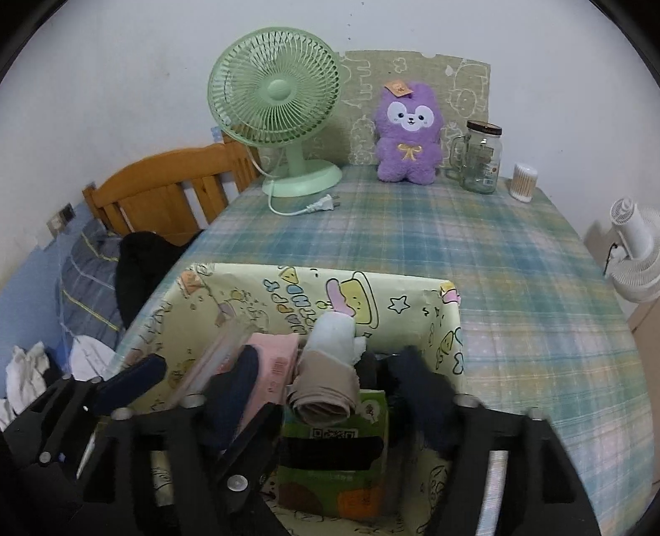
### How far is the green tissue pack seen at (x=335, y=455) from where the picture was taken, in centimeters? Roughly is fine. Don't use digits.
Ten centimetres.

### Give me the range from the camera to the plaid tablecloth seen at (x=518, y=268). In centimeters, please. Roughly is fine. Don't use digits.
Twenty-eight centimetres.

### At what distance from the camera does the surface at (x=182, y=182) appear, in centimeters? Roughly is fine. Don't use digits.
Sixty-eight centimetres.

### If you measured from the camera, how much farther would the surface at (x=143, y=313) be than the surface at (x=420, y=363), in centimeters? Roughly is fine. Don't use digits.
Nineteen centimetres.

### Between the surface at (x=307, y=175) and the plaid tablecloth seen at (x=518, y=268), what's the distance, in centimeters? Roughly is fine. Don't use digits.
Forty-two centimetres.

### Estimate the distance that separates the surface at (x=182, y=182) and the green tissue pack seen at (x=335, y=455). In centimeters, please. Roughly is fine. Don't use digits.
Eighty-three centimetres.

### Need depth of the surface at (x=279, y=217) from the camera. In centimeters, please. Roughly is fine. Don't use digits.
Forty-two centimetres.

